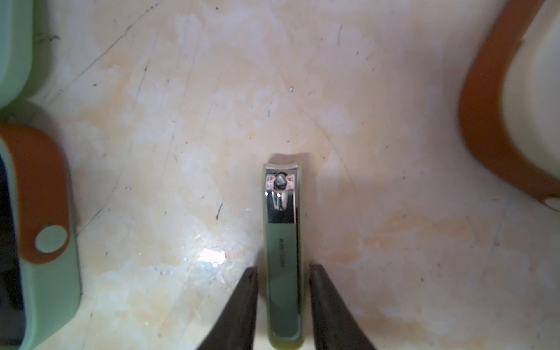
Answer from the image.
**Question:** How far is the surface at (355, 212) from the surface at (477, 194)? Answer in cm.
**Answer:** 5.8 cm.

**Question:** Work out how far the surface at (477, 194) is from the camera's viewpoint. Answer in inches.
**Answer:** 3.7 in.

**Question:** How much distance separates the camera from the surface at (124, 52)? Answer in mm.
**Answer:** 103 mm.

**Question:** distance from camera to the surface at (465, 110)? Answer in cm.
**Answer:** 8.9 cm.

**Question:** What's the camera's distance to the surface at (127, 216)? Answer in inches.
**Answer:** 4.1 in.

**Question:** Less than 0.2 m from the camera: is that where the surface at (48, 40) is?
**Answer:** Yes.

